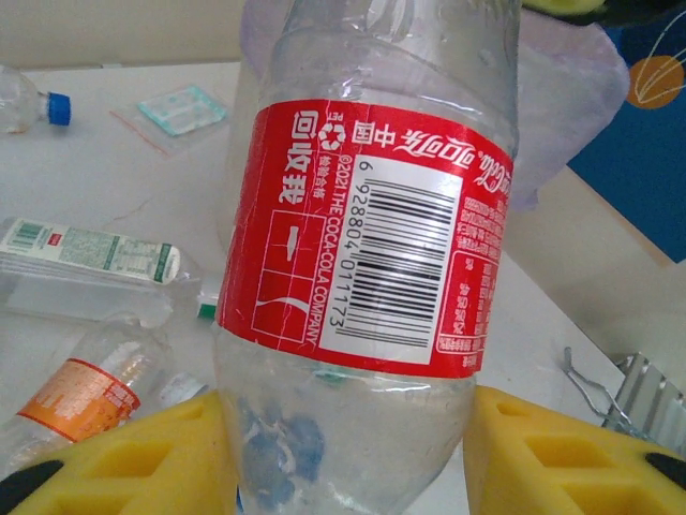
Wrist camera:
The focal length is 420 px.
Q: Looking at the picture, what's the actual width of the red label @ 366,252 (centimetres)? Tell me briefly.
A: I'd estimate 5.0 cm.
